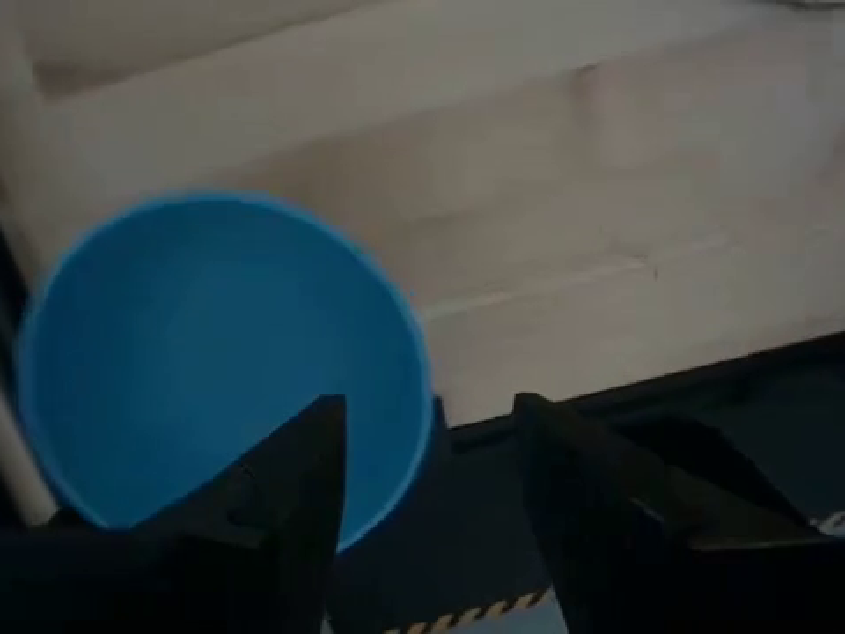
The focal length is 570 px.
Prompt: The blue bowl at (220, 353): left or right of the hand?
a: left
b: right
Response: a

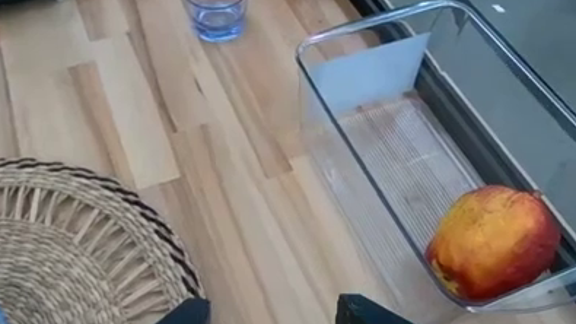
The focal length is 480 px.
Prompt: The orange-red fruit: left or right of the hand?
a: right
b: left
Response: a

